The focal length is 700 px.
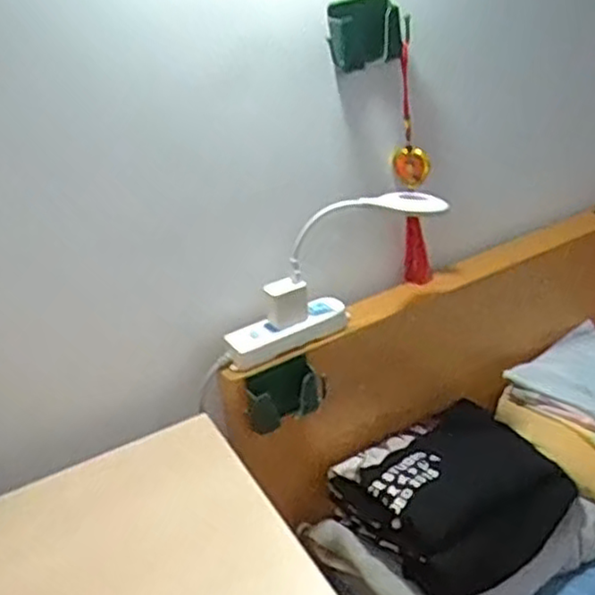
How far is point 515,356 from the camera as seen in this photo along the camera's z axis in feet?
4.037

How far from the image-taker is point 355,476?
0.982 m

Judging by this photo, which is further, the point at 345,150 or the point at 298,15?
the point at 345,150

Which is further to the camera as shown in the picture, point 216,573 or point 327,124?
point 327,124

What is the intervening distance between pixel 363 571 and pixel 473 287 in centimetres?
46.0

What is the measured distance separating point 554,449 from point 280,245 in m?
0.494

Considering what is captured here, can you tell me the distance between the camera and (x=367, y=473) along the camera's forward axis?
0.974 meters

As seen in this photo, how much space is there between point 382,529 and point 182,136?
0.565 meters

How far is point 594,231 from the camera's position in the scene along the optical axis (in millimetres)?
1161

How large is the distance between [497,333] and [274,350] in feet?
1.500

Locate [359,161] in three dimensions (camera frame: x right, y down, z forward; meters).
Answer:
(0.089, -0.196, 1.003)

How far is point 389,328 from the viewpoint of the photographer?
42.51 inches

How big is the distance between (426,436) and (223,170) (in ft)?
1.570

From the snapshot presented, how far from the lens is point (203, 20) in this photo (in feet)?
2.676

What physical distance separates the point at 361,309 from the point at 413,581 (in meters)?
0.362

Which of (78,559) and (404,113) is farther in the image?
(404,113)

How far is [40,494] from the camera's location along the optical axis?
81.8 cm

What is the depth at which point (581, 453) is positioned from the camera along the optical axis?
1.007 metres

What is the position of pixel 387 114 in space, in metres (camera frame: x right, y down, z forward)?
(0.129, -0.262, 0.999)

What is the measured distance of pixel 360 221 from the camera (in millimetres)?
1019

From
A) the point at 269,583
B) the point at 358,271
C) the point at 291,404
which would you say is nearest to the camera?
the point at 269,583

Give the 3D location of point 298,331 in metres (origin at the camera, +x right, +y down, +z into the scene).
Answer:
(0.002, 0.046, 0.946)

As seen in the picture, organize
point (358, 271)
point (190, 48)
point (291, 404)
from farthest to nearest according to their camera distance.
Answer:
point (358, 271), point (291, 404), point (190, 48)
